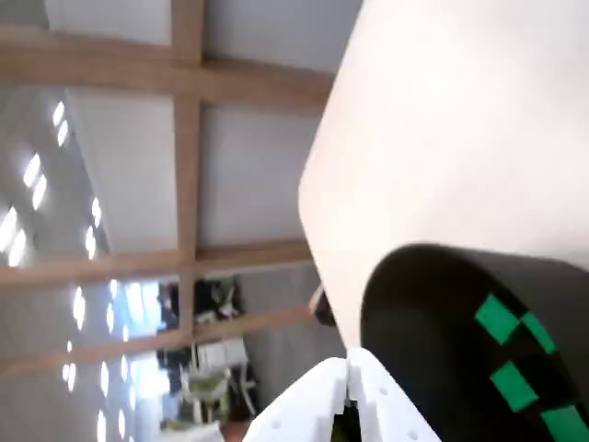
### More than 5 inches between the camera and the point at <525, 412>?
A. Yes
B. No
A

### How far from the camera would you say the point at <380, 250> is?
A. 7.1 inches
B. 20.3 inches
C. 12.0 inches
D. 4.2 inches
C

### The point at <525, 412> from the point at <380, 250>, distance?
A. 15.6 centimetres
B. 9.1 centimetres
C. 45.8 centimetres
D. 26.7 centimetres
A

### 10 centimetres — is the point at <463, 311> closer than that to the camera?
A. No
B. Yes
A

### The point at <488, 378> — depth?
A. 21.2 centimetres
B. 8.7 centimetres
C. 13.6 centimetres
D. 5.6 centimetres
A

